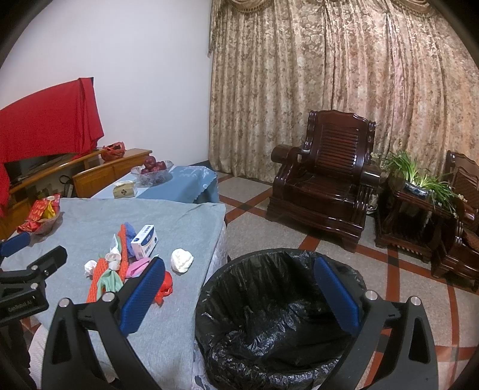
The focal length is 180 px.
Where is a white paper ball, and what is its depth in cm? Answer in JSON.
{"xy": [182, 259], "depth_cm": 40.9}
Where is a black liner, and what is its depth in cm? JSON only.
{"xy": [269, 315], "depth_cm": 41.6}
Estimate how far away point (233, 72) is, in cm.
210.3
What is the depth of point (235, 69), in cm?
205.9
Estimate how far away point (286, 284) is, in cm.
44.6
